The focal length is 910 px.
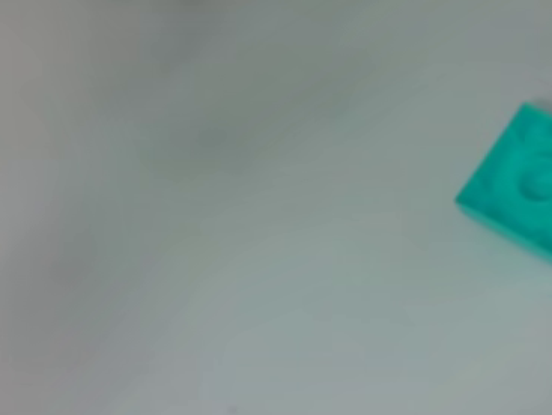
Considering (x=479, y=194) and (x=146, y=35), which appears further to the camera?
(x=146, y=35)

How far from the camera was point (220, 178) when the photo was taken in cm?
27.9

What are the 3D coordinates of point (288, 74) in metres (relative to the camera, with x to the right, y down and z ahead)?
(0.004, -0.041, 0.282)

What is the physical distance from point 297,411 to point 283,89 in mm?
99

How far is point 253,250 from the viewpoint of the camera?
26.4cm

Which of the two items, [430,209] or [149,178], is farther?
[149,178]

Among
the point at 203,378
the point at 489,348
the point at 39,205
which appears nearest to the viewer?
the point at 489,348

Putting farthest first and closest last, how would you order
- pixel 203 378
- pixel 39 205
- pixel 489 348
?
pixel 39 205
pixel 203 378
pixel 489 348

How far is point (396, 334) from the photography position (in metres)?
0.236

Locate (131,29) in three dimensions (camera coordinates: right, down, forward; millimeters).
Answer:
(-49, -60, 316)

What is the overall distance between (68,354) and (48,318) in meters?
0.015

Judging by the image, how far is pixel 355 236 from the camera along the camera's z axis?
0.252 meters

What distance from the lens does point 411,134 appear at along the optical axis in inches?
10.08

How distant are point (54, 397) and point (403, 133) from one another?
0.129m

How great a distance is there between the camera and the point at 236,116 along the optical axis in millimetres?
284

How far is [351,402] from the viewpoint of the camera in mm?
235

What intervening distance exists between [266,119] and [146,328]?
7.2 centimetres

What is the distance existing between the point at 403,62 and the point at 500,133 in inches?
1.52

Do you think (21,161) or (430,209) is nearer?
(430,209)

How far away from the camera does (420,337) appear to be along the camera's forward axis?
23.3 centimetres

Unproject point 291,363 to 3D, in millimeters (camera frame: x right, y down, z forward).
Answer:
(4, 42, 246)

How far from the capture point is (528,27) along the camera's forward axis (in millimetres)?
253

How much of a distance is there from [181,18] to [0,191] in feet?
0.274
